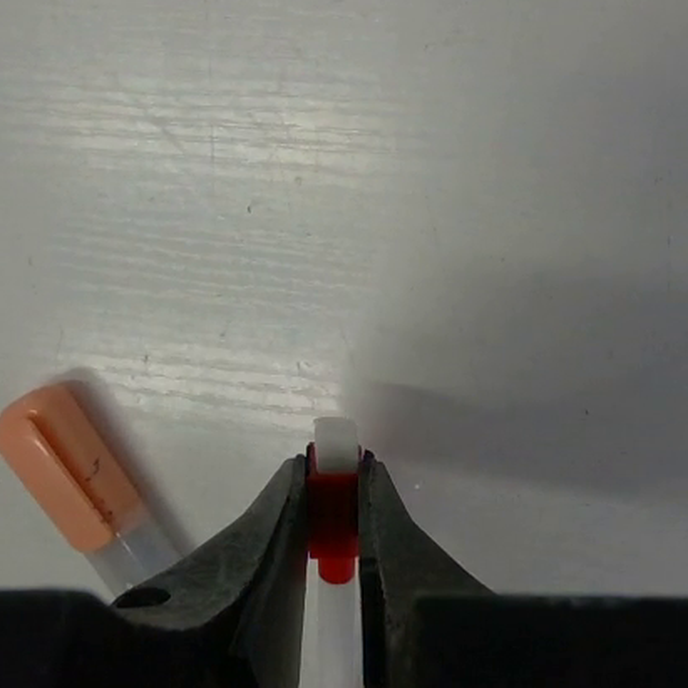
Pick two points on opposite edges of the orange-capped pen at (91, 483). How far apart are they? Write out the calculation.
Actual span ~ 2.2 cm
Opposite edges: (47, 514), (119, 465)
Span in pixels = sqrt((119 - 47)**2 + (514 - 465)**2) = 87 px
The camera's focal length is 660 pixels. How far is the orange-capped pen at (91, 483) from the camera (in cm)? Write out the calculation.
Depth = focal length * actual span / span in pixels = 660 * 2.2 / 87 = 16.7 cm
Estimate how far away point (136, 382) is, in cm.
17.4
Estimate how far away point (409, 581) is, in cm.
8.1
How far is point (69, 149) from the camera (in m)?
0.15
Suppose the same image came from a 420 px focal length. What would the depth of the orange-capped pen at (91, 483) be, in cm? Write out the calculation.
Depth = focal length * actual span / span in pixels = 420 * 2.2 / 87 = 10.6 cm
